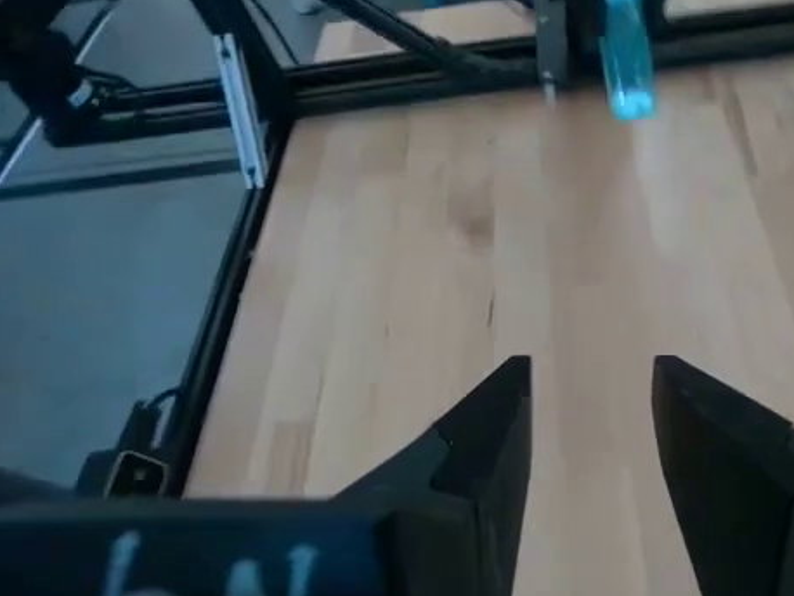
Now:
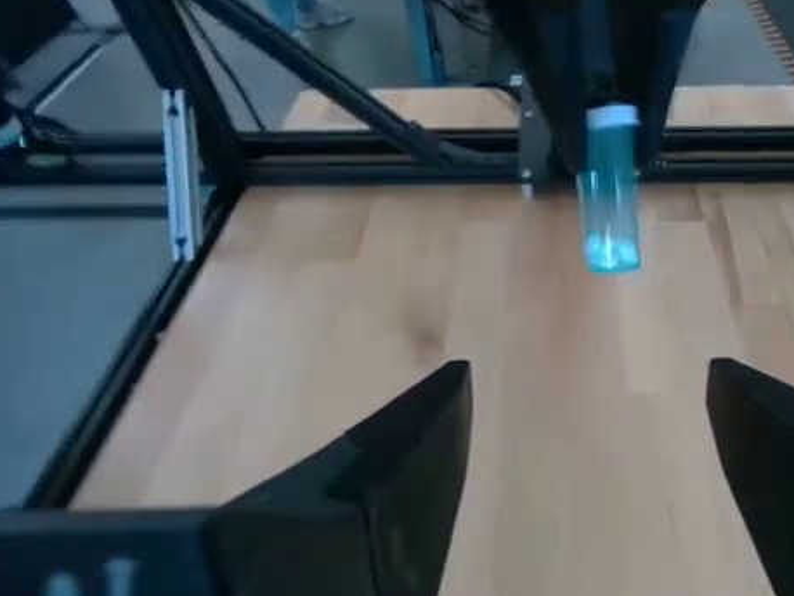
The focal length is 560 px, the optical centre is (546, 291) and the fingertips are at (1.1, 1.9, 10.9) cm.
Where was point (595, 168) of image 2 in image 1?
[613, 32]
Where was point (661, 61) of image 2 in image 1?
out of view
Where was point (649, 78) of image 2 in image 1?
out of view
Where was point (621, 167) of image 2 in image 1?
[635, 30]
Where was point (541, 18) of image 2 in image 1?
out of view
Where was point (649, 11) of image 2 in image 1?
out of view
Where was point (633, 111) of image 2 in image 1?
out of view
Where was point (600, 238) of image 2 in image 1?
[622, 93]
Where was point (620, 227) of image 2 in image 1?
[639, 81]
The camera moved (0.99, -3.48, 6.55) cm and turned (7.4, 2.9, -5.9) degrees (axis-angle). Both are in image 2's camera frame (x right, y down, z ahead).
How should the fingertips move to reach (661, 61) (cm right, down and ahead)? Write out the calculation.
In image 1: out of view, so can't triangulate
Estimated depth ≈ 19.7 cm
Right of the camera = (x − centre x) × depth ÷ focal length = (661 − 546) × 19.7 ÷ 560 = 4.0 cm
Down from the camera = (y − centre y) × depth ÷ focal length = (61 − 291) × 19.7 ÷ 560 = -8.1 cm
Offset = (right, down, depth) − fingertips = (4.0, -8.1, 19.7) − (1.1, 1.9, 10.9) = (2.9, -10.0, 8.8) cm
Between the fingers? no
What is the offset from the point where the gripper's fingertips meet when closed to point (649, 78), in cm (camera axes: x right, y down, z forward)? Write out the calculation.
In image 1: out of view, so can't triangulate
Estimated depth ≈ 20.1 cm
Right of the camera = (x − centre x) × depth ÷ focal length = (649 − 546) × 20.1 ÷ 560 = 3.7 cm
Down from the camera = (y − centre y) × depth ÷ focal length = (78 − 291) × 20.1 ÷ 560 = -7.6 cm
Offset = (right, down, depth) − fingertips = (3.7, -7.6, 20.1) − (1.1, 1.9, 10.9) = (2.6, -9.5, 9.2) cm
Between the fingers? no
